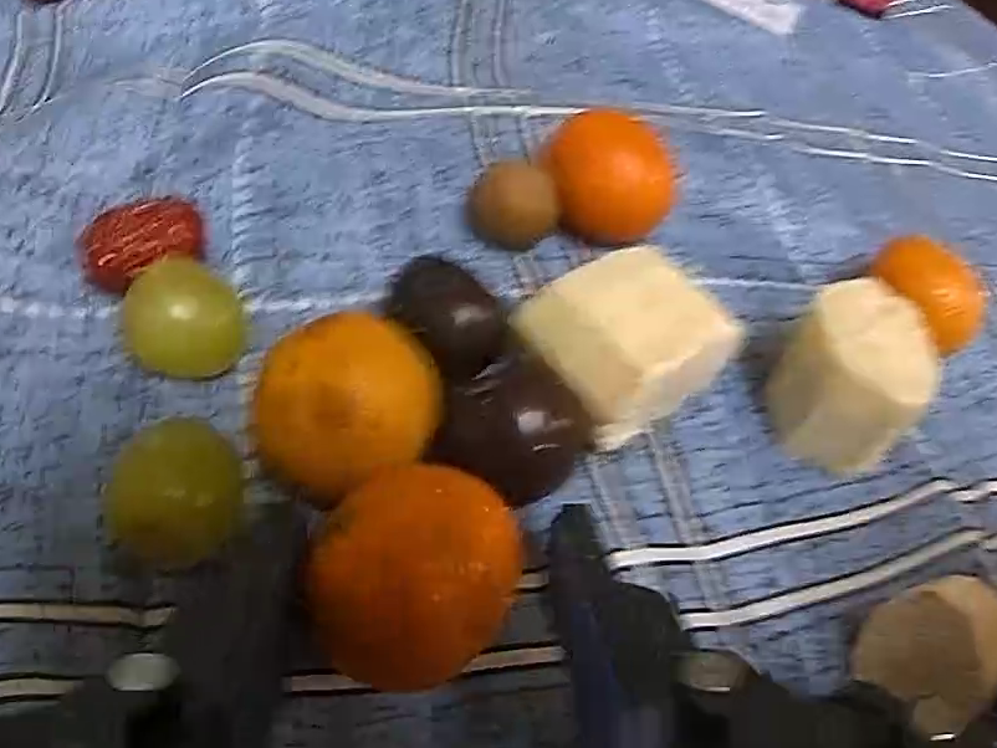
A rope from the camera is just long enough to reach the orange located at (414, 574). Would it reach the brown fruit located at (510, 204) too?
No
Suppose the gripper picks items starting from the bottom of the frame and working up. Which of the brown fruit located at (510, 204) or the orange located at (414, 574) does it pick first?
The orange
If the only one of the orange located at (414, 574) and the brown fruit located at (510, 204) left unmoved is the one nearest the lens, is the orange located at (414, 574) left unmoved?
Yes
